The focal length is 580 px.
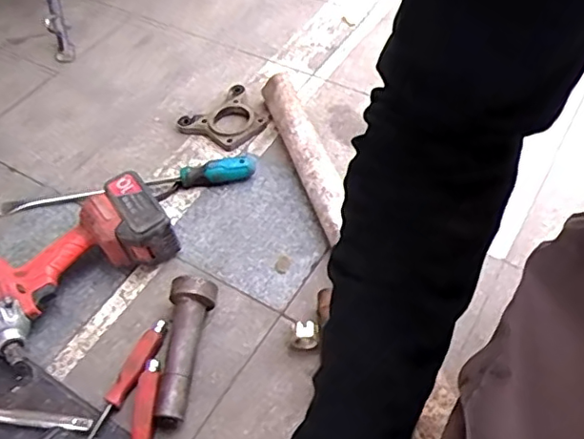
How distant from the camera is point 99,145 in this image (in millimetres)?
888

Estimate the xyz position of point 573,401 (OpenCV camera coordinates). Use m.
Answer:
(0.127, 0.082, 0.260)

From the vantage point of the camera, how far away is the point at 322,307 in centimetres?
66.5

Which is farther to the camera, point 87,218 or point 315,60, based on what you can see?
point 315,60

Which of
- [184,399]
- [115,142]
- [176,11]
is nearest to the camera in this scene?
[184,399]

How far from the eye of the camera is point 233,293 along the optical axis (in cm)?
71.4

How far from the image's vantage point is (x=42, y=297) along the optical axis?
0.689 m

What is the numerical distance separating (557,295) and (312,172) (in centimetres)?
50.2

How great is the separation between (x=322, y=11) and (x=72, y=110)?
1.633 ft

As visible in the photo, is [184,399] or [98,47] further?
[98,47]

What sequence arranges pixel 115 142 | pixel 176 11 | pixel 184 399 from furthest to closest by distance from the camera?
pixel 176 11, pixel 115 142, pixel 184 399

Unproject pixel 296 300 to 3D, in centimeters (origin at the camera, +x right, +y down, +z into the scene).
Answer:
(0.6, 9.8, 70.1)

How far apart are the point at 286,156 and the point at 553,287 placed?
1.946 ft

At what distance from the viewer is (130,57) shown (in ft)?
3.374

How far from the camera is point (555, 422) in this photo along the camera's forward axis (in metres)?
0.260

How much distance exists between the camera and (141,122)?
92.1 cm

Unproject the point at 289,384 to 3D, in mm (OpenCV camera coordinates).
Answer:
(-3, 182, 637)

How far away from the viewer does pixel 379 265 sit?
1.156 ft

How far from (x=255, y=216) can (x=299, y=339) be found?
7.99 inches

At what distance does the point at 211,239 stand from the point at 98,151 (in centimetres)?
25.0

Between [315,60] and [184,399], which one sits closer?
[184,399]

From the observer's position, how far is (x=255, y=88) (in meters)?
0.962

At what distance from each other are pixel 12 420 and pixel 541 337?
568mm
